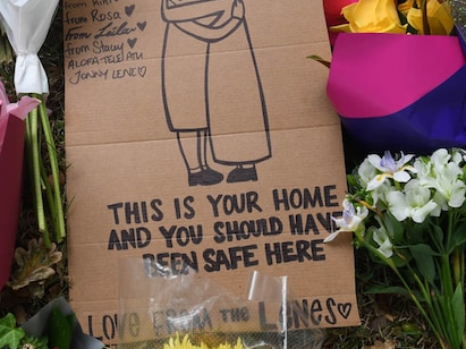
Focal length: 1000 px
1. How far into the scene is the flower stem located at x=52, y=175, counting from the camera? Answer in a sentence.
The camera sees the flower stem located at x=52, y=175 at a depth of 118.7 centimetres.
